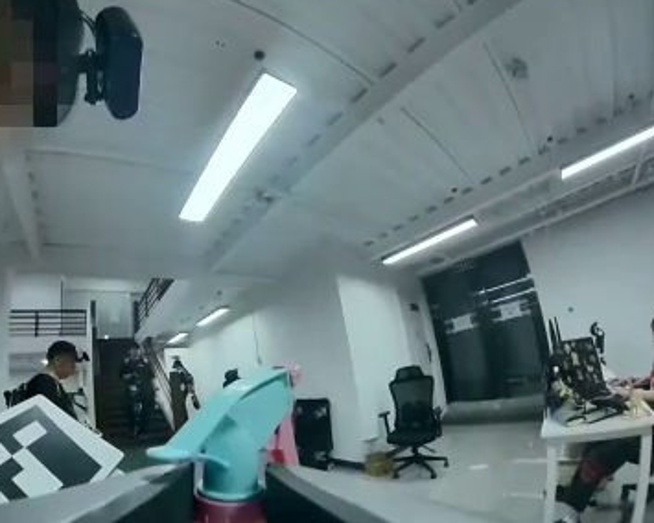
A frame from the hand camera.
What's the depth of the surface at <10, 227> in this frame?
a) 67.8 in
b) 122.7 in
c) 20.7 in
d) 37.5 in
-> a
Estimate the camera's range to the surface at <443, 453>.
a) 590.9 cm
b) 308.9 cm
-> b
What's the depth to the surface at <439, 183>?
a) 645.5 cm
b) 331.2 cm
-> b
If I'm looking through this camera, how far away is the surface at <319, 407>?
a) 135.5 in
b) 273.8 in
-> a
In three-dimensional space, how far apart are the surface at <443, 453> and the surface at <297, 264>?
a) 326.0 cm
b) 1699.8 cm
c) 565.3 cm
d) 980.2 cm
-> a
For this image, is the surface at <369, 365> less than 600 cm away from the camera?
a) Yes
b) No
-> a
